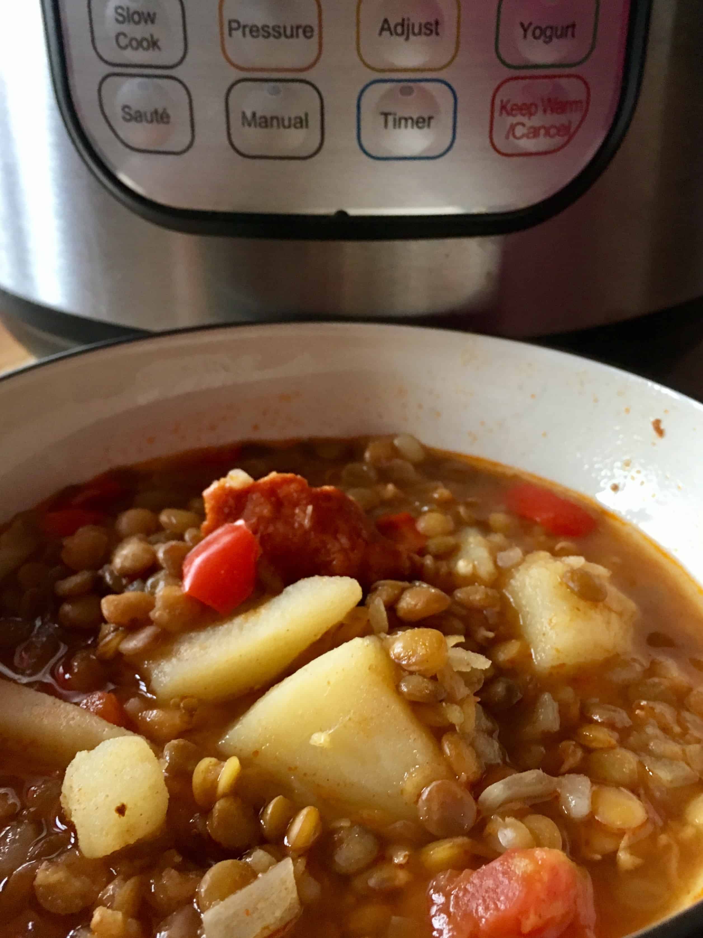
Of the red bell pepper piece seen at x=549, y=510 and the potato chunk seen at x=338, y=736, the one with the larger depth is the red bell pepper piece.
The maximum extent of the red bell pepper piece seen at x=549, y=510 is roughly 0.6 in.
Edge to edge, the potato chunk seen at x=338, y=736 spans 1.1 in.
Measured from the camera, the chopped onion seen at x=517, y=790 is 6.7 in away.
